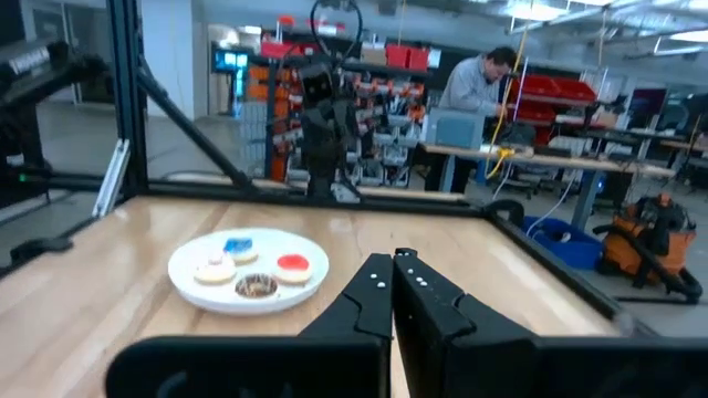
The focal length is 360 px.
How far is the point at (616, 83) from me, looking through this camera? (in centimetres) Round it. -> About 461 centimetres from the camera.
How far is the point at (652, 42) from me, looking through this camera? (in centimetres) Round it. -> About 448 centimetres from the camera.
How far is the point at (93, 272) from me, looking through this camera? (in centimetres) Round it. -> About 43 centimetres from the camera.
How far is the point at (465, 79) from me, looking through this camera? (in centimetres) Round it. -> About 249 centimetres from the camera.
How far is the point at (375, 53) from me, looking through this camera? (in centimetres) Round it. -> About 242 centimetres from the camera.
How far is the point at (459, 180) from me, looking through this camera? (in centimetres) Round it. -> About 255 centimetres from the camera.
